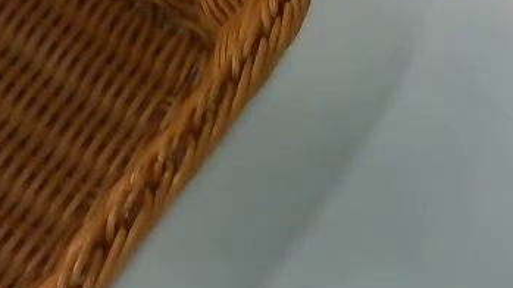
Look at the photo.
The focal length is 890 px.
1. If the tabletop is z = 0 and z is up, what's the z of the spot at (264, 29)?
approx. 6.3 cm
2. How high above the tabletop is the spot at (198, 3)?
approx. 2.2 cm
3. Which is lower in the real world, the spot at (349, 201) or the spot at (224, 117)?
the spot at (349, 201)
